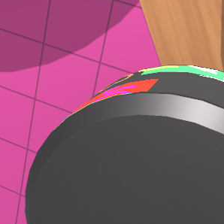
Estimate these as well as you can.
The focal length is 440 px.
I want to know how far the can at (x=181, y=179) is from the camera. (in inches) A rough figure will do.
around 4 in
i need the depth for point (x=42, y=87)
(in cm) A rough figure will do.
around 15 cm
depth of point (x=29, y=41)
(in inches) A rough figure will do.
around 6 in
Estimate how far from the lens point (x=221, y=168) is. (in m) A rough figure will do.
around 0.10 m
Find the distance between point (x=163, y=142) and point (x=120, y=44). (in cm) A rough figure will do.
around 4 cm
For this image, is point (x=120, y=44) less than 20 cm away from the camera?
yes
